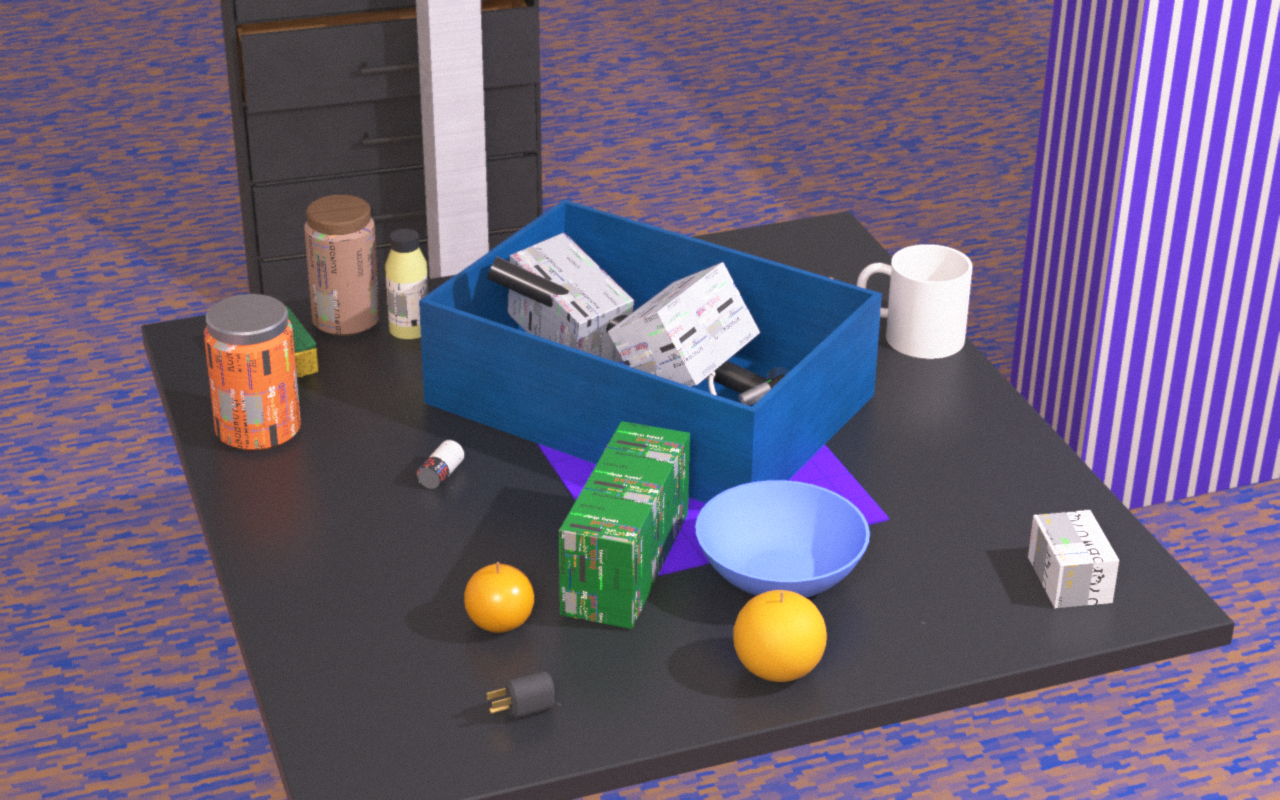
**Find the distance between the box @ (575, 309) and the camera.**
2.17 m

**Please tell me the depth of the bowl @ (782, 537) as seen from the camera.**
2.03 m

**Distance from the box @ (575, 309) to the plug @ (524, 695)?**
0.49 m

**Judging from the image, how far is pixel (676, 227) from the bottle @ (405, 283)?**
1.97 m

